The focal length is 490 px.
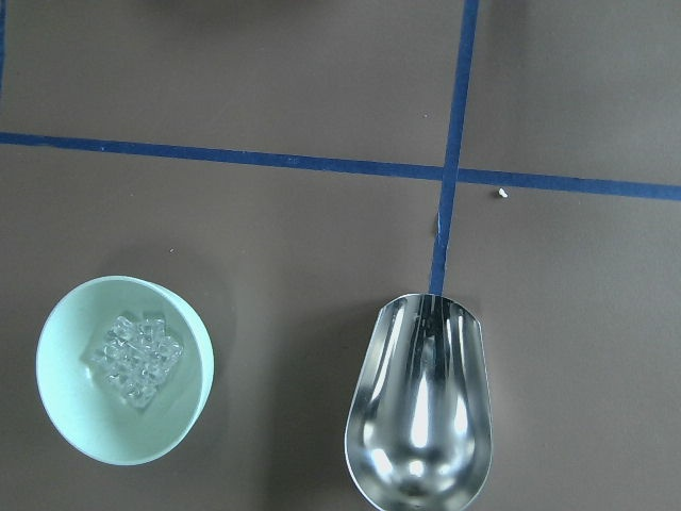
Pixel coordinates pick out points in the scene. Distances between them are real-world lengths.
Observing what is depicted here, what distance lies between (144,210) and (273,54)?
0.542 ft

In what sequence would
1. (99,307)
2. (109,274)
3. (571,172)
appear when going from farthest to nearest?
(109,274) → (99,307) → (571,172)

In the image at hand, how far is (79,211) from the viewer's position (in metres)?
0.420

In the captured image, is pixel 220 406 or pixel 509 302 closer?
pixel 509 302

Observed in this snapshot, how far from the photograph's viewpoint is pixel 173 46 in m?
0.403

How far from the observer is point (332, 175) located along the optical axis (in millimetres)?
379

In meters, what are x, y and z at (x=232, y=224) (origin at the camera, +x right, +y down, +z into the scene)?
(-0.088, -0.024, 0.394)

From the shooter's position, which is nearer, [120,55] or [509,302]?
[509,302]

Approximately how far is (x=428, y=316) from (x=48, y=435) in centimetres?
34.5

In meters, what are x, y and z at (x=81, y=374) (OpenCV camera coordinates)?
(-0.209, 0.097, 0.395)

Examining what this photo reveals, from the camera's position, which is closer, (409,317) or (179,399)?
(409,317)

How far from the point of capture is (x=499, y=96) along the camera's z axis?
356mm

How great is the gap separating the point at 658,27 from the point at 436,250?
0.704 ft

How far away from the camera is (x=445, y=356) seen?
0.345m

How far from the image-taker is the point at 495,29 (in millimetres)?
356

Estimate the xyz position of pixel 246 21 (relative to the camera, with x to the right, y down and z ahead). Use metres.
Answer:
(-0.076, -0.185, 0.391)

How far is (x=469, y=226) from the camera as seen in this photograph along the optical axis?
0.360 meters

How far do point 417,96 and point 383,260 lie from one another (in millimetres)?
125

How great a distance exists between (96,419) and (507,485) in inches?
12.48

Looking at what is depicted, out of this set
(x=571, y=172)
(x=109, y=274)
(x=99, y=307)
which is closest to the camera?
(x=571, y=172)

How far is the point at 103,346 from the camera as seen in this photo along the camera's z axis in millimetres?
399

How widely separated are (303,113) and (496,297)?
7.94 inches

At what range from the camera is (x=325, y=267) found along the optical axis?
38.0 centimetres
